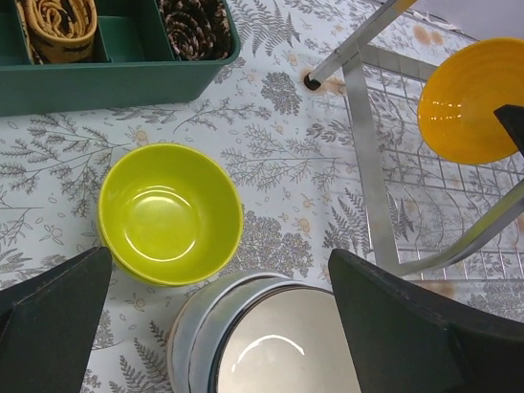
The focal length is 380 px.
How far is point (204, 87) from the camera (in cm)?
38.1
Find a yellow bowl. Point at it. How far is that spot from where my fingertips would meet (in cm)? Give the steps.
Where the fingertips would meet: pixel (219, 257), depth ≈ 14.9 cm
Yellow bowl: pixel (489, 75), depth ≈ 38.4 cm
Ahead = object depth − fingertip depth = 38.4 − 14.9 = 23.5 cm
Right of the fingertips ≈ 27.7 cm
Down from the fingertips ≈ -16.0 cm
Total distance = √(ahead² + right² + down²) = √(23.5² + 27.7² + (-16.0)²) = 39.7 cm
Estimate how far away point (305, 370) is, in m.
0.245
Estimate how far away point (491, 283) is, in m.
0.532
